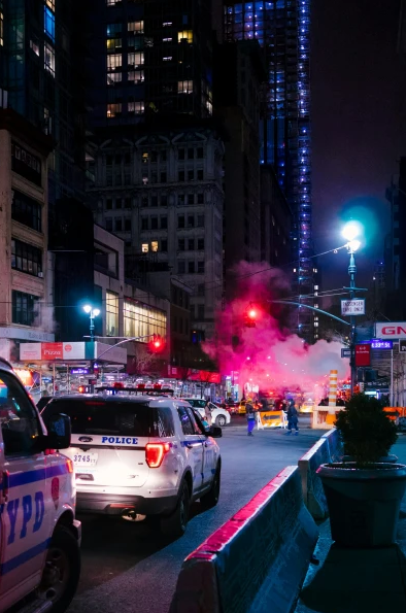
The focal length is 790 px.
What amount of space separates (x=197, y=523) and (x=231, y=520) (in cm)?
644

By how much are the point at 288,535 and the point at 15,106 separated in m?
56.1

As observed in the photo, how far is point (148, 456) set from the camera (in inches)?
386

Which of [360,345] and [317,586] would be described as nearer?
[317,586]

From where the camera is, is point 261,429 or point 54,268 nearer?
point 261,429

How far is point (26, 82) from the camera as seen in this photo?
58.8 meters

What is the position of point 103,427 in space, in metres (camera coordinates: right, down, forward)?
(-1.29, 1.56, 10.12)

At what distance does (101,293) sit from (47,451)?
61291mm

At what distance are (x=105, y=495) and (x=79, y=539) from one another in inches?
116

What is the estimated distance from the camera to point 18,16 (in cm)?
5959

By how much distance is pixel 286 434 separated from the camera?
3907 centimetres

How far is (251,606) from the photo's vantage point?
16.4 feet

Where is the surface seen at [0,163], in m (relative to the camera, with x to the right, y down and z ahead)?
(-13.27, -9.38, 51.64)

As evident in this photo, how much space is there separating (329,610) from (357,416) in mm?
3770

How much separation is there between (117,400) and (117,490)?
3.82 feet

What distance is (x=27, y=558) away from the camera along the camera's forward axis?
214 inches

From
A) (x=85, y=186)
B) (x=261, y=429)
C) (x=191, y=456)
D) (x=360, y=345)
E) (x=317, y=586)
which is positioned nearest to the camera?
(x=317, y=586)

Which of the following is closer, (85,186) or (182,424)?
(182,424)

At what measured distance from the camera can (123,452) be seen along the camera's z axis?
32.1 ft

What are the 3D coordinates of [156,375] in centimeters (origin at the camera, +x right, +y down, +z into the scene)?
(-444, 654, 7433)

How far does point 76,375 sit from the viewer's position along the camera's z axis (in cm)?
5555

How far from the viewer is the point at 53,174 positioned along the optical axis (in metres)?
60.7

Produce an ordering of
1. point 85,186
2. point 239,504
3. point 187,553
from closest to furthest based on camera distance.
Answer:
1. point 187,553
2. point 239,504
3. point 85,186
